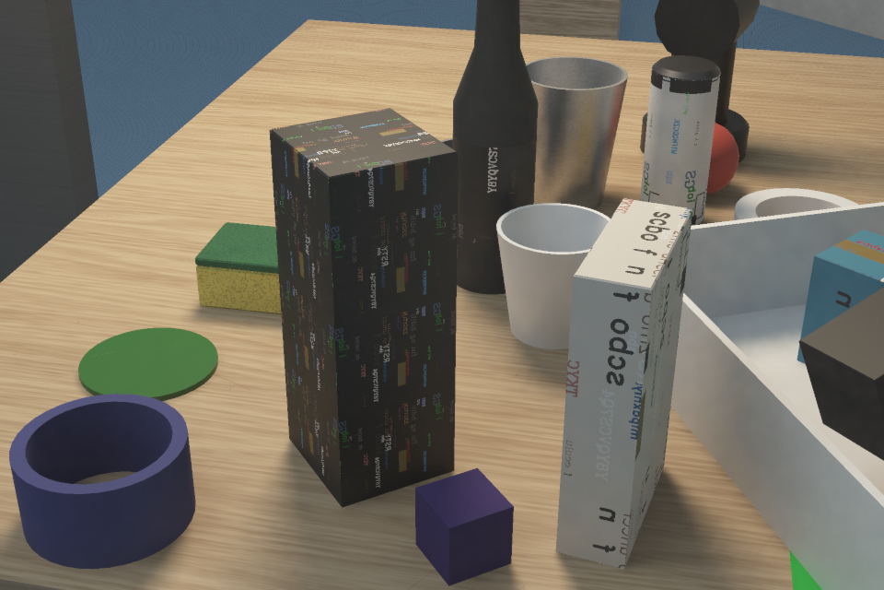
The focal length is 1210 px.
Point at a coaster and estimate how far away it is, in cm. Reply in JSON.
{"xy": [149, 363], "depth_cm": 79.9}
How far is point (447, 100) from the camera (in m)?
1.276
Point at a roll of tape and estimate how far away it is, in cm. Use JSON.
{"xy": [109, 508], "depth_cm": 61.2}
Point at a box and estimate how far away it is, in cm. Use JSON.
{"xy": [367, 299], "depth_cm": 62.1}
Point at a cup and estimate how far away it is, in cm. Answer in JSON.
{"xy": [543, 271], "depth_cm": 78.9}
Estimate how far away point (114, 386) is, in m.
0.774
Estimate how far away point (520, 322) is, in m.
0.825
